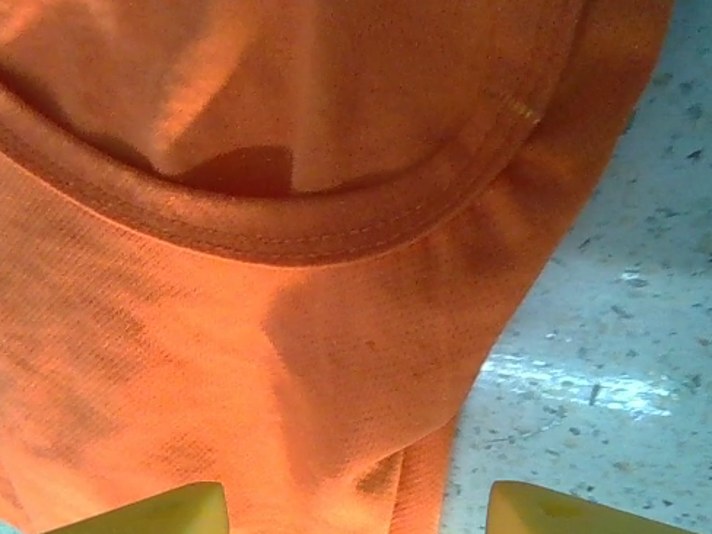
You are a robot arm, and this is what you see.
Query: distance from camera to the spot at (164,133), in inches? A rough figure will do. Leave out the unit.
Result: 5
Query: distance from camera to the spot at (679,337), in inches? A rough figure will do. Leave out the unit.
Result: 5
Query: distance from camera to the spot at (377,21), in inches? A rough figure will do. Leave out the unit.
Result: 4
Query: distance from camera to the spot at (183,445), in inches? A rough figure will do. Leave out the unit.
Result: 6
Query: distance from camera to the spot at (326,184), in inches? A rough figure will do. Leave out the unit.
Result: 5
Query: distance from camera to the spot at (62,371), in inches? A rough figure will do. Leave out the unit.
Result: 6
